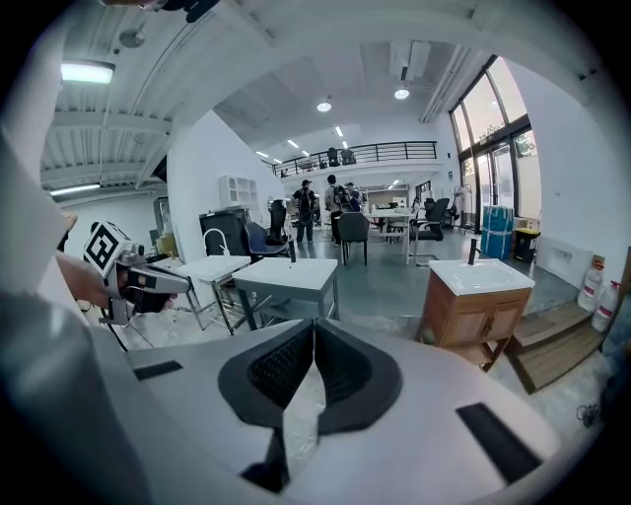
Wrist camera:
nearer of the spot at pixel x=199, y=175 and the spot at pixel x=435, y=169	the spot at pixel x=199, y=175
the spot at pixel x=286, y=306 observed depth	1.17 m
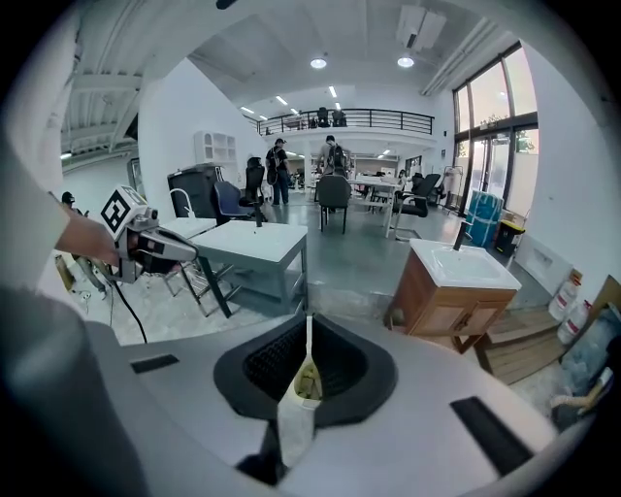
nearer of the spot at pixel x=399, y=214 and the spot at pixel x=272, y=312	the spot at pixel x=272, y=312
the spot at pixel x=408, y=318 observed depth	0.68 m
